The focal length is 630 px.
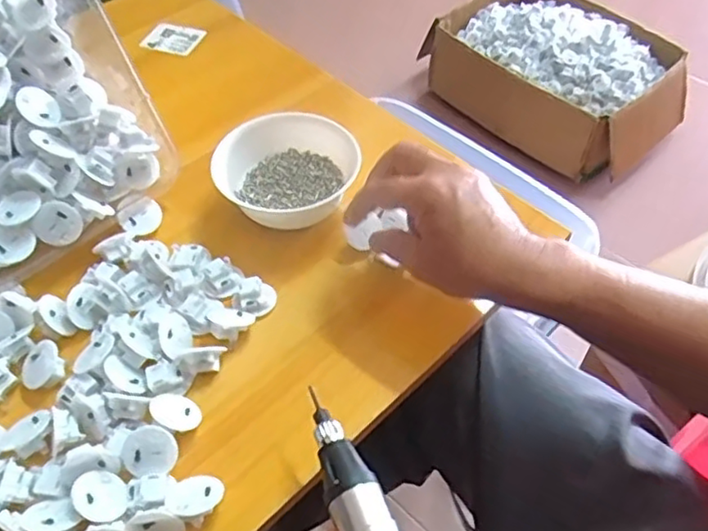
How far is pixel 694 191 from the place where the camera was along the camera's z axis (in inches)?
45.56

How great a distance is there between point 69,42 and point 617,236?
992 millimetres

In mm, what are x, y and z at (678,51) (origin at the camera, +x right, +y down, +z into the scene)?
(598, -394, 1124)

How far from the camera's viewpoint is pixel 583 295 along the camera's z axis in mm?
378

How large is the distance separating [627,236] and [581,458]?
81.5 cm

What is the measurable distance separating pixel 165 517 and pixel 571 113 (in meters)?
0.952

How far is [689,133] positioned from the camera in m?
1.155

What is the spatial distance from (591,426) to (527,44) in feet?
2.892

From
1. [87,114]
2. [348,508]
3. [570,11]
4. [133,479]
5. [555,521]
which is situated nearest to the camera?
[348,508]

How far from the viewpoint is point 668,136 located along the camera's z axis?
116.6cm

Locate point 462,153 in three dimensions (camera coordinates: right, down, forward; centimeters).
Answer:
(16.0, -16.5, 91.9)

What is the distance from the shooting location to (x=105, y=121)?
496 millimetres

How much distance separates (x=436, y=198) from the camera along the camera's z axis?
396 mm

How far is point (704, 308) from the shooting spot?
36.7 cm

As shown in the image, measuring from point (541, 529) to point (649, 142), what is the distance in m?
0.945

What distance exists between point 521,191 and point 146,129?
1.798 ft

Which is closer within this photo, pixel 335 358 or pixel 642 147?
pixel 335 358

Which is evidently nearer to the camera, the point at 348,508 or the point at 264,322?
the point at 348,508

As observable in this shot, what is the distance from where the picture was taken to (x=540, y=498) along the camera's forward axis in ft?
1.509

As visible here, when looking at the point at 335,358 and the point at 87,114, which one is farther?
the point at 87,114

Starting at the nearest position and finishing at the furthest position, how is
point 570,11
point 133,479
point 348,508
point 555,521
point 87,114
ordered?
point 348,508 → point 133,479 → point 555,521 → point 87,114 → point 570,11

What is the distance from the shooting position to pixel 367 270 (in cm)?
50.4

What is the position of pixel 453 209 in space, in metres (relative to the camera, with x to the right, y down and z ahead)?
(0.063, -0.035, 0.396)
